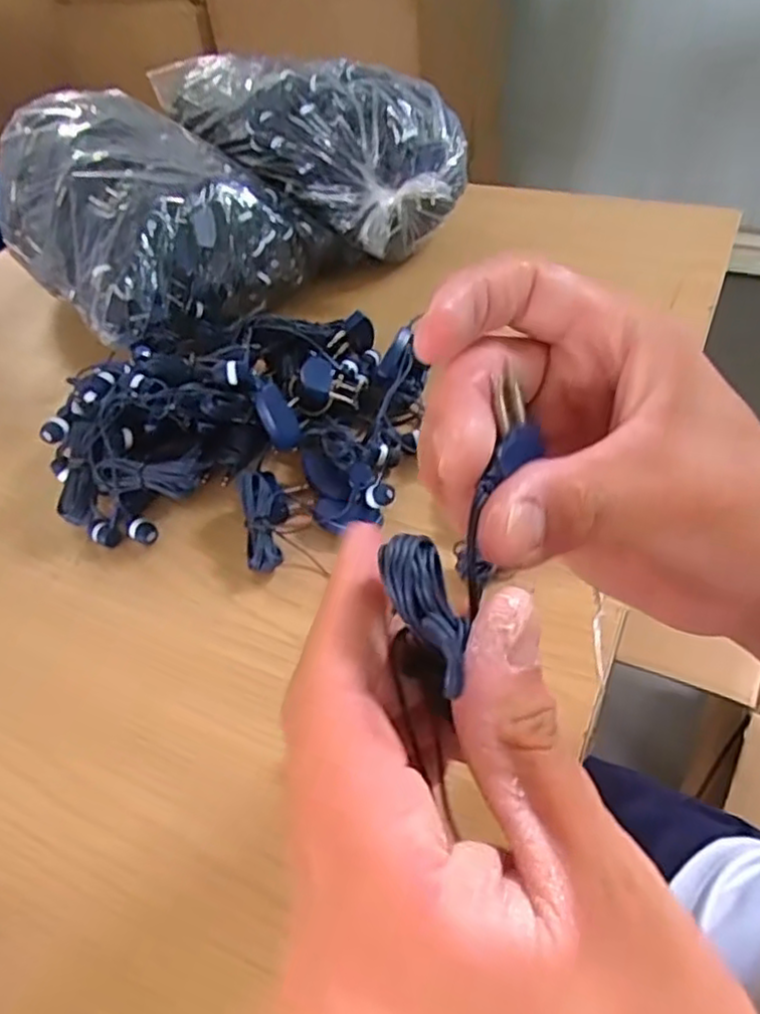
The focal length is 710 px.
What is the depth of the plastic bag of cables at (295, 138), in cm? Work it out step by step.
Opposite edges: (156, 69), (413, 252)
True size ≈ 24.1 cm
Apparent size = √((413 - 156)² + (252 - 69)²) = 315 px
Distance from the camera = focal length × true size / apparent size = 710 × 24.1 / 315 = 54.3 cm
